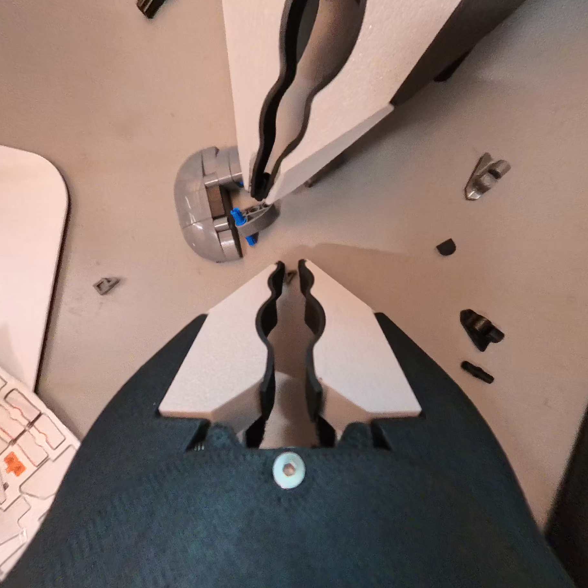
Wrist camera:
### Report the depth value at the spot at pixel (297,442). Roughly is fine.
Approx. 16 cm.

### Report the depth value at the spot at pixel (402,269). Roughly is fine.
Approx. 15 cm.

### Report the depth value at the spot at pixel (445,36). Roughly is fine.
Approx. 7 cm.

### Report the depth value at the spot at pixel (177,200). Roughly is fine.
Approx. 15 cm.

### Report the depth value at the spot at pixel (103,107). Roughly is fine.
Approx. 16 cm.

